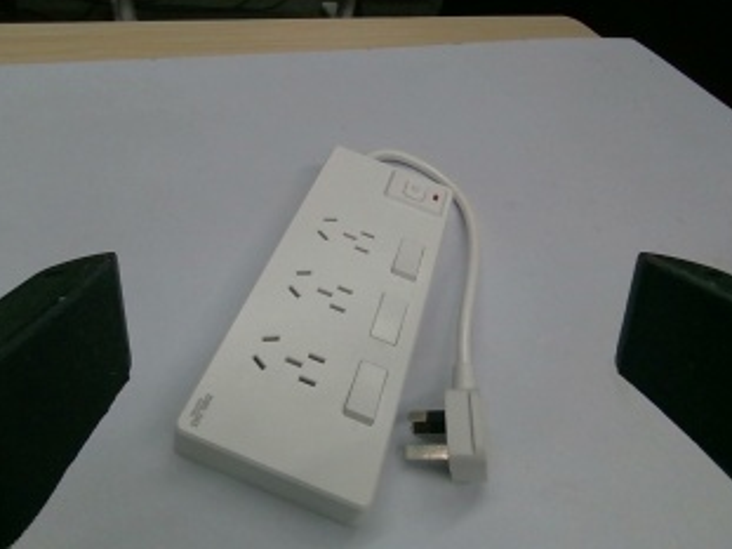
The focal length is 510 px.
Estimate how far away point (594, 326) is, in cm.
31.5
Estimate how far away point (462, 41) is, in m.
0.562
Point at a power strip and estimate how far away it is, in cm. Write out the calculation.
Pixel: (335, 326)
Endpoints: (250, 292), (409, 359)
Size in the image = √((409 - 250)² + (359 - 292)²) = 173 px
Real size ≈ 8.4 cm
Distance = focal length × real size / size in the image = 510 × 8.4 / 173 = 24.8 cm
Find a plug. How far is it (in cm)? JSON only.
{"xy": [453, 434], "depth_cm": 21.9}
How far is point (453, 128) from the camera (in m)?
0.424
